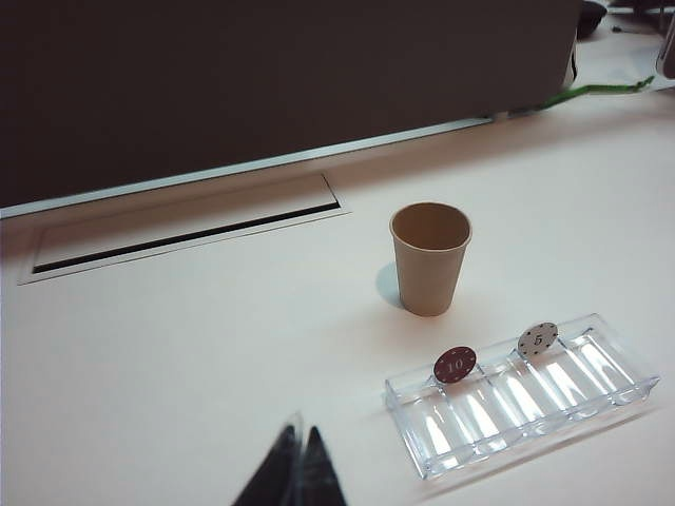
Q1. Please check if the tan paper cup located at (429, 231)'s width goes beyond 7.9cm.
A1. no

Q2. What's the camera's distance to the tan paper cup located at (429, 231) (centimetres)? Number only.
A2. 47.5

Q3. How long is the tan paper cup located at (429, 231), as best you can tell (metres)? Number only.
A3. 0.109

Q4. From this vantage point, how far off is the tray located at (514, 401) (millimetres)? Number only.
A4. 394

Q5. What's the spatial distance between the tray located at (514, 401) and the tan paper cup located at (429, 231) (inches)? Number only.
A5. 6.8

